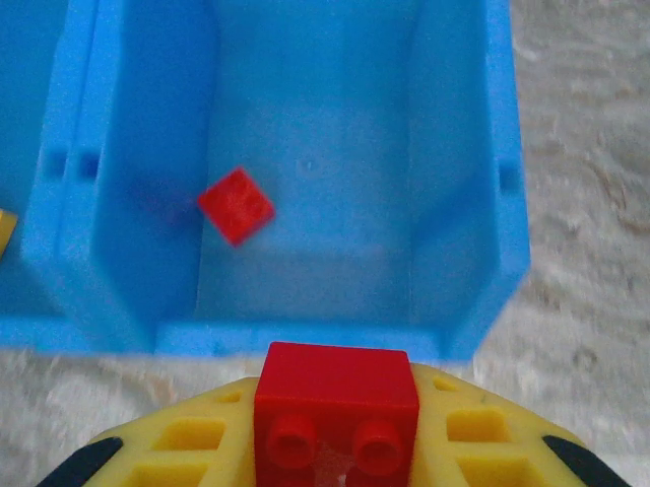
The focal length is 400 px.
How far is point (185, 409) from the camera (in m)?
0.073
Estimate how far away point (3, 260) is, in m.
0.232
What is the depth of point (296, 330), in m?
0.177
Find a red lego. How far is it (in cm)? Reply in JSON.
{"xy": [337, 408], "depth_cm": 7.0}
